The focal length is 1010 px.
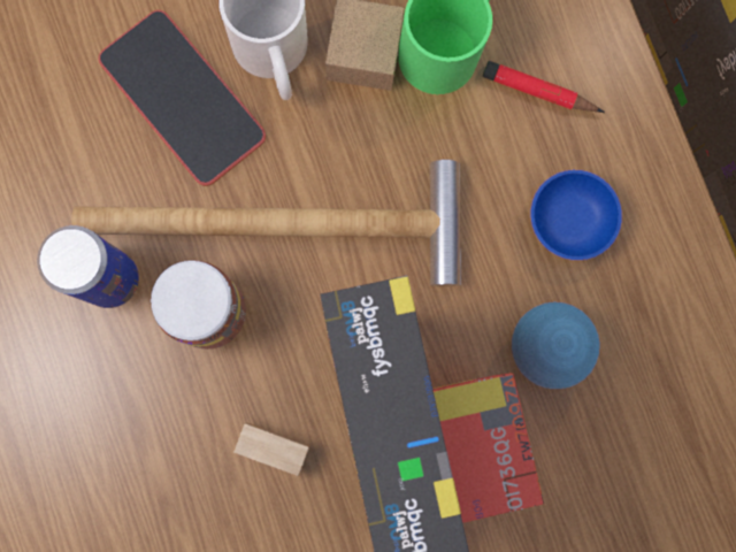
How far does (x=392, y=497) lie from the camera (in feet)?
1.958

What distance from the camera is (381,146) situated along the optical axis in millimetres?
922

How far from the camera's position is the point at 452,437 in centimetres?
72.1

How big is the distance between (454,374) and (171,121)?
13.42 inches

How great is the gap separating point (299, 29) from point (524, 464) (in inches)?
15.94

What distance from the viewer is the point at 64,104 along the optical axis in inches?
36.16

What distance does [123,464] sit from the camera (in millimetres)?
882

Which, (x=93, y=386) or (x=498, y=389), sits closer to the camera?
(x=498, y=389)

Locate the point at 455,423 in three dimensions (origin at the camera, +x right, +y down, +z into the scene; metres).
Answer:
(0.063, 0.105, 0.722)

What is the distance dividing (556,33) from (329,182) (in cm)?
25.3

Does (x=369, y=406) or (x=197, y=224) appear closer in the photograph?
(x=369, y=406)

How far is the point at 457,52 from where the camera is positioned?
930mm

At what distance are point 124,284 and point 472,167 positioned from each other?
0.326 m

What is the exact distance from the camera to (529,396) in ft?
2.949

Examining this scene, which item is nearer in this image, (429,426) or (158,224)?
(429,426)

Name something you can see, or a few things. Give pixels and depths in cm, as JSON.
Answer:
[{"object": "bowl", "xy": [576, 214], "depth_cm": 91.5}, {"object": "mug", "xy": [265, 25], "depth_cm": 92.8}, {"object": "box", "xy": [392, 419], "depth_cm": 60.2}, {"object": "block", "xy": [271, 449], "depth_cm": 85.6}]

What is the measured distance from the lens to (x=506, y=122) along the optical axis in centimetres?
92.8

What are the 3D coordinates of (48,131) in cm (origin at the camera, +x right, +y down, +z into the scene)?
(-28.9, -13.1, 91.5)
